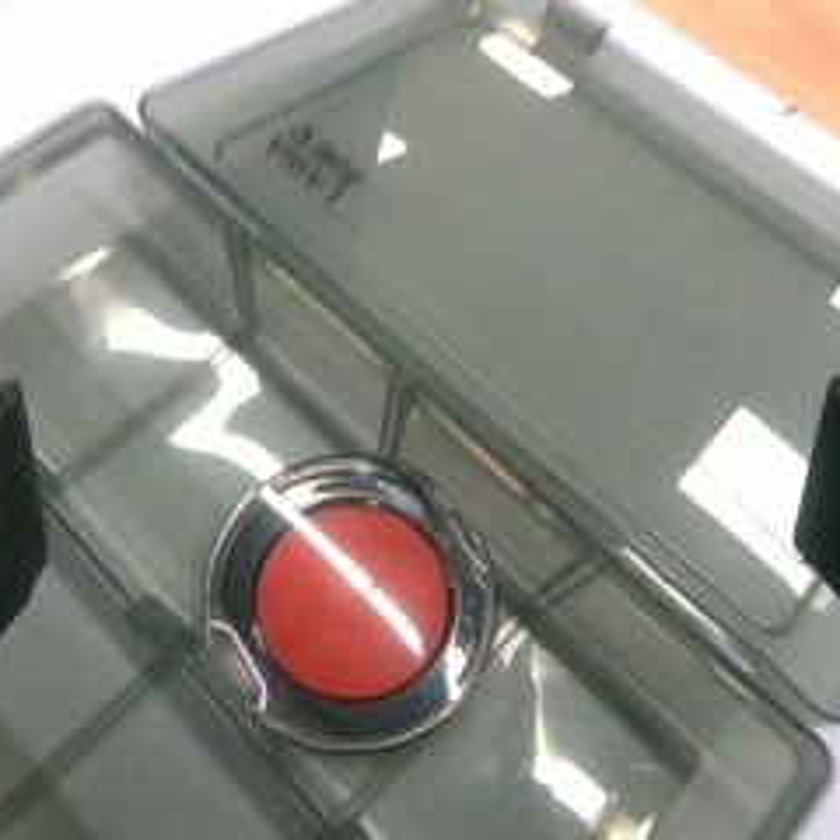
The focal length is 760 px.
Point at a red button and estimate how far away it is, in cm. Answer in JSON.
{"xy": [351, 589], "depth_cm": 16.2}
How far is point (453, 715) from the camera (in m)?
0.159
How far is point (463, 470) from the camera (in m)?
0.179
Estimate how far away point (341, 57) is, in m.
0.235
